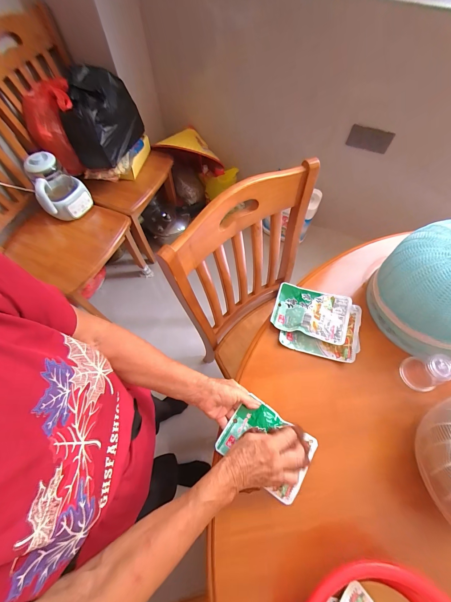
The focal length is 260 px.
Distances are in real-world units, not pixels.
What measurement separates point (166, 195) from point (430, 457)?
4.759 ft

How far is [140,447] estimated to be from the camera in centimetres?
41.0

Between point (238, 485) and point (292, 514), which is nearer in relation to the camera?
point (238, 485)

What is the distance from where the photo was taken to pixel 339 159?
153.6 cm

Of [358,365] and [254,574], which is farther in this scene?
[358,365]

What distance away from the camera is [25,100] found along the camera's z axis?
38.12 inches

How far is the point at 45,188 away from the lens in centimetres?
94.8

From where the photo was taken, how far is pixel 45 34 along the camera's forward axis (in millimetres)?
1017

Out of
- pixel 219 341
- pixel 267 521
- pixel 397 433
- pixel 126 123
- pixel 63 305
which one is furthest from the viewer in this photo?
pixel 126 123

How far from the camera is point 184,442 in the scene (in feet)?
3.552

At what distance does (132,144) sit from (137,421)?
119.8 cm

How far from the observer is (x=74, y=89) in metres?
0.941

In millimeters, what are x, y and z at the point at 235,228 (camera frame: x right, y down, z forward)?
(24, -166, 596)

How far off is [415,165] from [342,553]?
2.047 m

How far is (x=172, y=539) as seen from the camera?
298 mm

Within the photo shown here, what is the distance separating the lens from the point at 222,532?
0.405 metres

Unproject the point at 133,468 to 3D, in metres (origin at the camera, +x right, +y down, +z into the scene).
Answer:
(-0.136, 0.248, 0.384)

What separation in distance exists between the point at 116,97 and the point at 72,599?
1357mm

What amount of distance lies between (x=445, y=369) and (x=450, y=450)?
143 millimetres

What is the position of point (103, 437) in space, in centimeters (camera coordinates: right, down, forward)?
(-14.8, 16.5, 31.5)

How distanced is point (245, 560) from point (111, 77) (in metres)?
1.492

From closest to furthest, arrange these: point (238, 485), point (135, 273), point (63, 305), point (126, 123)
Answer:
point (63, 305) → point (238, 485) → point (126, 123) → point (135, 273)

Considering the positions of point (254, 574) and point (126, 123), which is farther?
point (126, 123)
